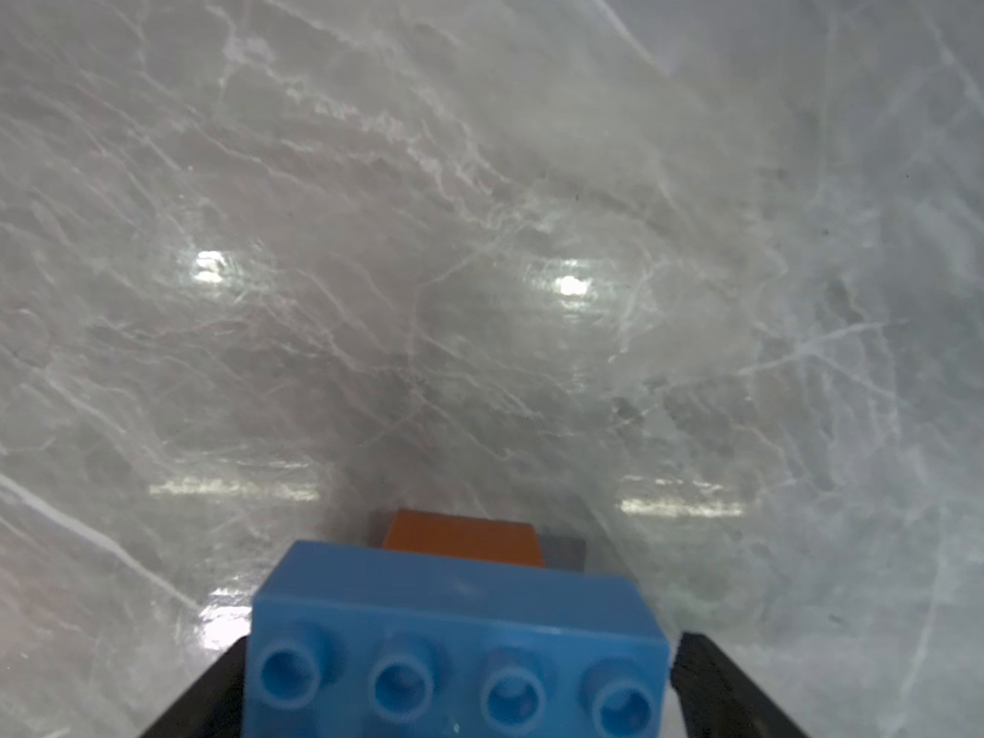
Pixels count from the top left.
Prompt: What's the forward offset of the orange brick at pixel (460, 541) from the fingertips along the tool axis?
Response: 0.7 in.

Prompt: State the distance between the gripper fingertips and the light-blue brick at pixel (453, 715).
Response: 0.8 in.

